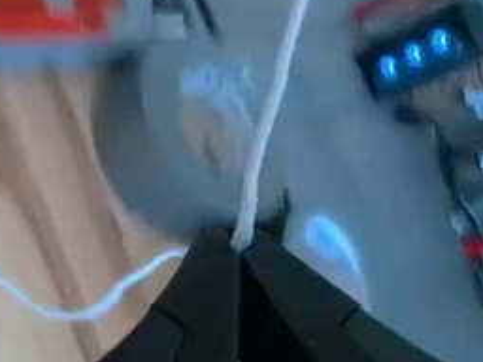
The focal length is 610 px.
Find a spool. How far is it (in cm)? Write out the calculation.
Position in the image: (176, 112)
Opposite edges: (149, 226), (193, 46)
Apparent size = √((193 - 149)² + (226 - 46)²) = 185 px
True size ≈ 11.9 cm
Depth = focal length × true size / apparent size = 610 × 11.9 / 185 = 39.2 cm
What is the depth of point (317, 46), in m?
2.39
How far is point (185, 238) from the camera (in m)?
0.40
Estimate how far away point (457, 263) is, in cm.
262.8
